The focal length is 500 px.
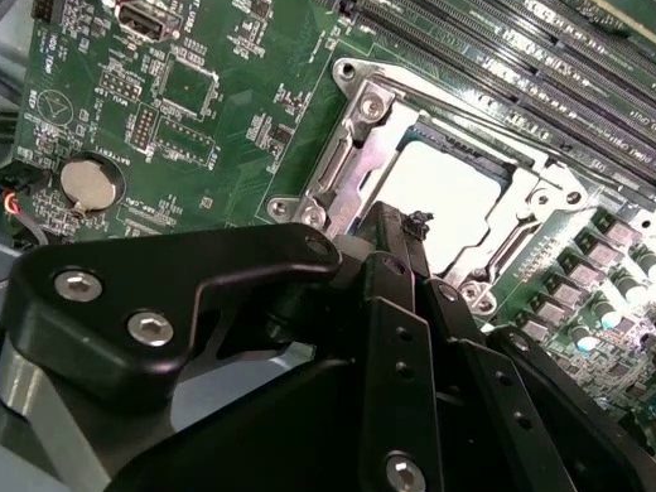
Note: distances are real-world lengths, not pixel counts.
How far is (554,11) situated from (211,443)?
154 millimetres

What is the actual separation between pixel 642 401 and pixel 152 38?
0.838ft

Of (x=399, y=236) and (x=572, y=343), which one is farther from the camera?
(x=572, y=343)

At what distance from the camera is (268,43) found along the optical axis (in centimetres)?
16.4

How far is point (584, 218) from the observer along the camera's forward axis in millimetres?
185

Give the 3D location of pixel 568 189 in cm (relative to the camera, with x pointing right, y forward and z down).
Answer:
(8.8, 17.8, -2.1)

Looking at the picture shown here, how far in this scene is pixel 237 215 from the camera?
19.5cm

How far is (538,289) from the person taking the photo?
20.1 centimetres

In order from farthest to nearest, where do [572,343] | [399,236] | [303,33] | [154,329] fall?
[572,343]
[303,33]
[399,236]
[154,329]

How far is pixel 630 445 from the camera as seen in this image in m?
0.091

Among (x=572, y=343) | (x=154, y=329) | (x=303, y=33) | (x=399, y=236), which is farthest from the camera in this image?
(x=572, y=343)

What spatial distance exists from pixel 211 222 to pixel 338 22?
0.087 m

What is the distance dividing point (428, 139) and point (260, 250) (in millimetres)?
92

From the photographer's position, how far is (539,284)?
0.200 meters

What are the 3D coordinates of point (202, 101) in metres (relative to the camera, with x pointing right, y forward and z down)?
(-0.043, 0.175, -0.049)

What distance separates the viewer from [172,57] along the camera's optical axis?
168 mm

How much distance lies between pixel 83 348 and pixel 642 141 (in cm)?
17.7

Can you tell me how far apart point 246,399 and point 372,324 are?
27 mm

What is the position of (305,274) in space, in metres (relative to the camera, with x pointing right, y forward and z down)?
(-0.004, 0.102, 0.006)

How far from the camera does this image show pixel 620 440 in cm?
9.1

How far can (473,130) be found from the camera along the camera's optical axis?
0.170m

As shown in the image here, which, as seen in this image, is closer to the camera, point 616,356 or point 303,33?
point 303,33

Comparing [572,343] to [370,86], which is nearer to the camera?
[370,86]
